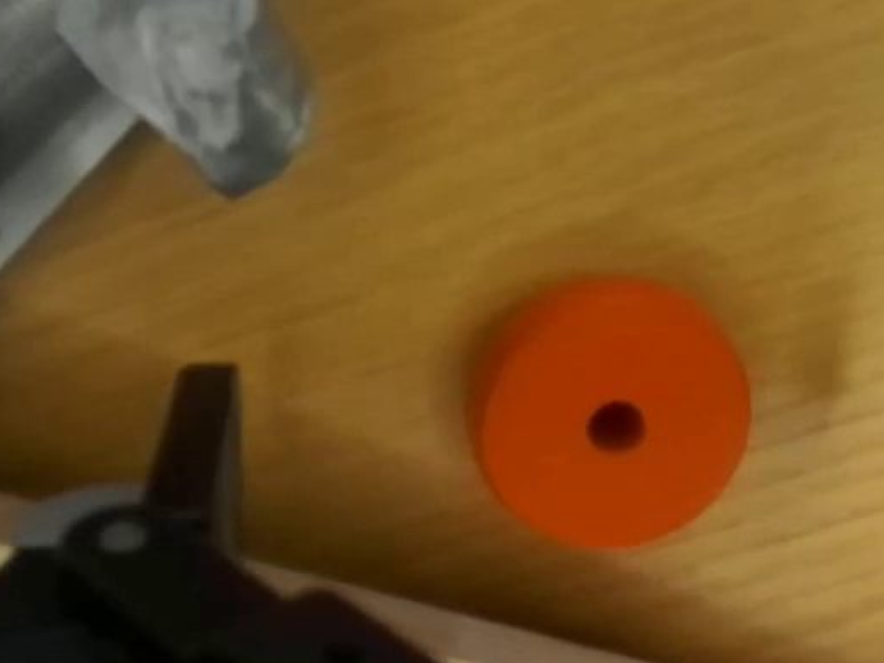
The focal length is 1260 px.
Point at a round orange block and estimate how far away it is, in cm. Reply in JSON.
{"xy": [608, 382], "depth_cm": 16.2}
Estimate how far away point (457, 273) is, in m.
0.17
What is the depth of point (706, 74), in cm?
16.1
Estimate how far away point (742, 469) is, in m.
0.18
